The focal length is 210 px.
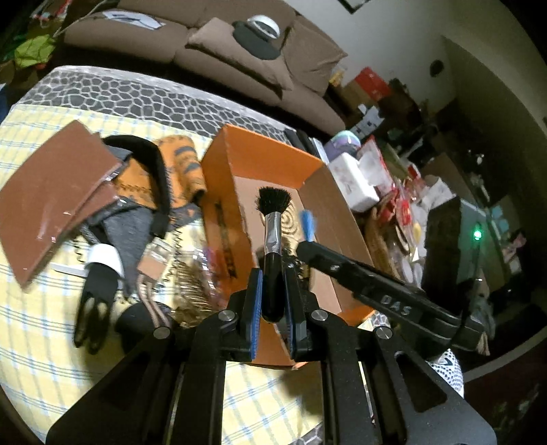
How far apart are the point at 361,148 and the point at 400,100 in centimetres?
200.1

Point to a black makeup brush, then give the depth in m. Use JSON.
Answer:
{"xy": [272, 219], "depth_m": 0.154}

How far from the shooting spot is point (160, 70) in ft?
2.159

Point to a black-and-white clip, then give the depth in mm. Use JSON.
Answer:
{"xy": [99, 281], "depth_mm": 138}

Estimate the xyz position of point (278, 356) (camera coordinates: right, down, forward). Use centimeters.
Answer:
(0.5, 11.9, 15.8)

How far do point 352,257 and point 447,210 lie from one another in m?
0.246

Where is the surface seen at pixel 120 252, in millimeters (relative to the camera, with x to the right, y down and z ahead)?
(-138, 28, 155)

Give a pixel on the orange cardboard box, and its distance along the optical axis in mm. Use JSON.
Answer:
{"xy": [260, 161], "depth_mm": 352}

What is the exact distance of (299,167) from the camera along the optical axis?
0.403 metres

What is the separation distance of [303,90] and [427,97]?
8.491ft

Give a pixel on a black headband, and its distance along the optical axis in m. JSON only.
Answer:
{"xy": [150, 171], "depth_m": 0.235}

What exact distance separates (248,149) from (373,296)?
0.915 feet

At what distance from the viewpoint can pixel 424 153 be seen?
2524mm

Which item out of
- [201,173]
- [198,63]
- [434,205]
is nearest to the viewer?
[201,173]

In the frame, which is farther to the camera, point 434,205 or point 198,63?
point 434,205

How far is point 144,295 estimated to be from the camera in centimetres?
17.1

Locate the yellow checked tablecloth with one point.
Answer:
[41, 342]

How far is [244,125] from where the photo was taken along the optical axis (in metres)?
0.497

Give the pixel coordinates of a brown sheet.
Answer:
[51, 195]

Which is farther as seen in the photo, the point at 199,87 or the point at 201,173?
the point at 199,87

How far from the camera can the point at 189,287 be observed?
0.205m

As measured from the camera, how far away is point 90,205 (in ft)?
0.487

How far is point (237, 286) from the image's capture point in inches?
8.18
